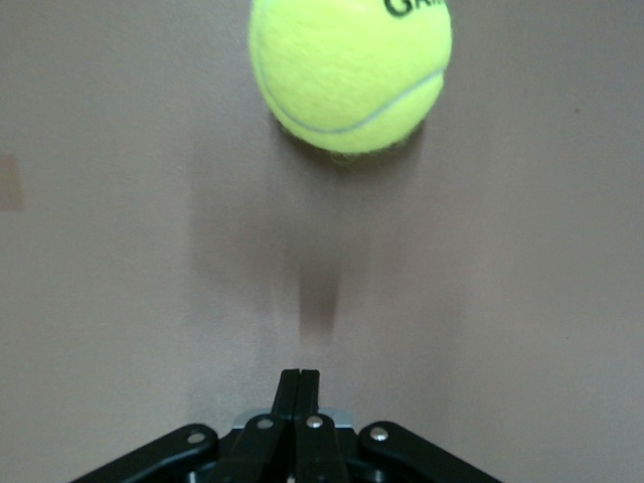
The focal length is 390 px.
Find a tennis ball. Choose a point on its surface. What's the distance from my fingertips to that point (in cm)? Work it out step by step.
Where the fingertips would meet: pixel (300, 393), depth ≈ 16.4 cm
Tennis ball: pixel (349, 70), depth ≈ 10.2 cm
Forward = object depth - fingertip depth = 10.2 - 16.4 = -6.2 cm
Right of the fingertips ≈ 1.7 cm
Down from the fingertips ≈ -10.8 cm
Distance = √(forward² + right² + down²) = √((-6.2)² + 1.7² + (-10.8)²) = 12.6 cm
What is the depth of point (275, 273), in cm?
16.6
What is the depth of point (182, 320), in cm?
16.8
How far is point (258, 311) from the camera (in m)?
0.169
